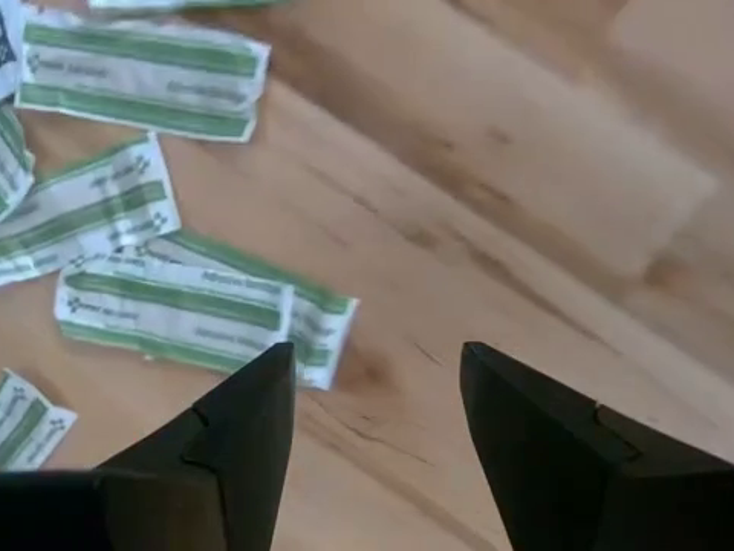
Operator: Would rotating the camera to the left push the green-striped sachet at pixel (136, 74) further from the centre of view?
Robot: no
Operator: If you slide a card upward over the picture from the bottom, which of the green-striped sachet at pixel (136, 74) or the green-striped strip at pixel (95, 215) disappears sooner?
Robot: the green-striped strip
Operator: If the green-striped strip slid a bit leftward in the camera's view, would the room between it and the gripper become smaller or larger?
Robot: larger
